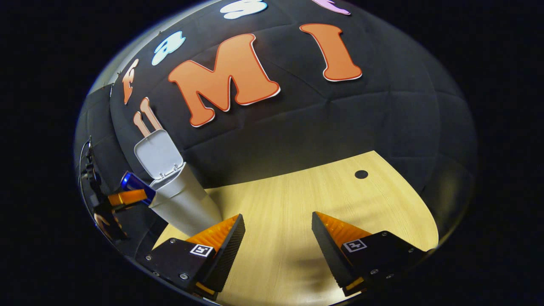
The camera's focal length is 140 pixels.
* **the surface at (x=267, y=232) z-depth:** 0.364 m.
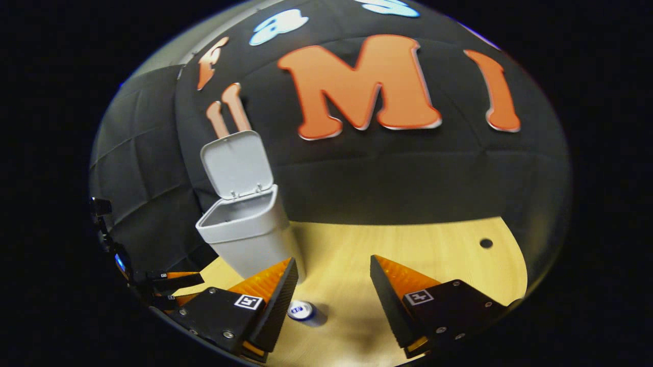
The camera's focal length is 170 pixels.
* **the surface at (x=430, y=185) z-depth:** 0.405 m.
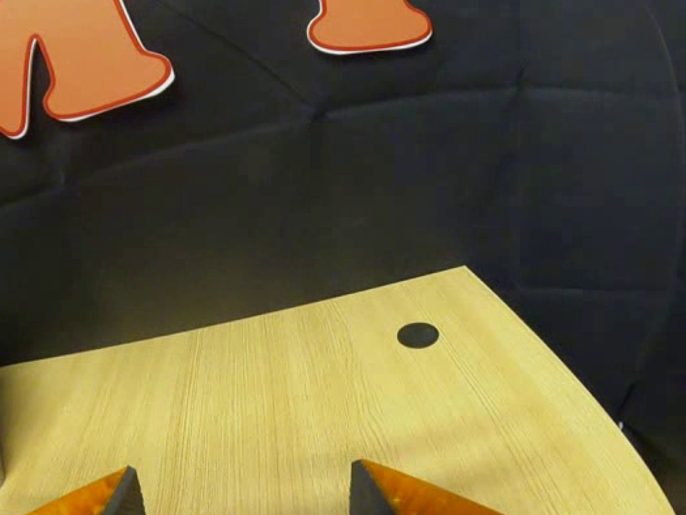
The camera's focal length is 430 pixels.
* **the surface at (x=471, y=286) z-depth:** 0.602 m.
